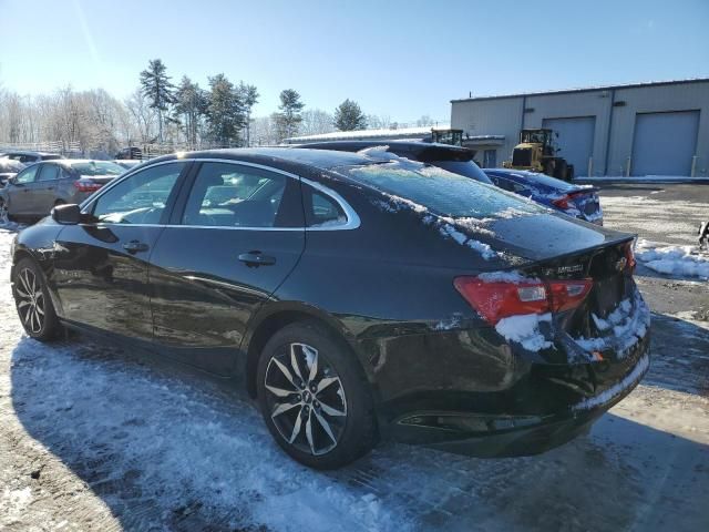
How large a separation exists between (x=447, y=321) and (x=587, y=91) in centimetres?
4394

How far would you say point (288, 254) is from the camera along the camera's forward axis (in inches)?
117

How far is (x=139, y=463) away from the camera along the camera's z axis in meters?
3.00

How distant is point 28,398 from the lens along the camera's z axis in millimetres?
3779

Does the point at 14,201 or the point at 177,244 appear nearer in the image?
the point at 177,244

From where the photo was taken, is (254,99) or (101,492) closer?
(101,492)

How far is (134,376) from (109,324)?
43 cm

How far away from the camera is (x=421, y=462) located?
3076mm

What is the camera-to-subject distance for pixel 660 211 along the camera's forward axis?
18188 mm

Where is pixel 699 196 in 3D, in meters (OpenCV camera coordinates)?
(15.03, -3.01, 24.38)

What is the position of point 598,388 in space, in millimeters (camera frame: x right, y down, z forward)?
(1084, 543, 2484)

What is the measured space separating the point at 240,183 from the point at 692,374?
3658mm

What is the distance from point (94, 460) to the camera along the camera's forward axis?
3039 mm

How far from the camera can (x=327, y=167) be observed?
3.19 m

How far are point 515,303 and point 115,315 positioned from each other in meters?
2.87

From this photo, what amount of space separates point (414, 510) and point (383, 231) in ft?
4.37

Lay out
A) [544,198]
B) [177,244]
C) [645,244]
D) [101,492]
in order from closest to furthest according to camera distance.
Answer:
[101,492]
[177,244]
[544,198]
[645,244]

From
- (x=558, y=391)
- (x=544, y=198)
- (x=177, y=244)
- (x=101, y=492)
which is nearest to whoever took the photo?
(x=558, y=391)

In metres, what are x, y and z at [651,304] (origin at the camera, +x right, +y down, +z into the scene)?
(3.34, 0.43, 6.29)

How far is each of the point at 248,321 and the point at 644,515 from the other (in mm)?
2172

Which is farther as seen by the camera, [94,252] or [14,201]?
[14,201]

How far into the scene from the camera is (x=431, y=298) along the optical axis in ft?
8.07

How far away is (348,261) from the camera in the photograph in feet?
9.00
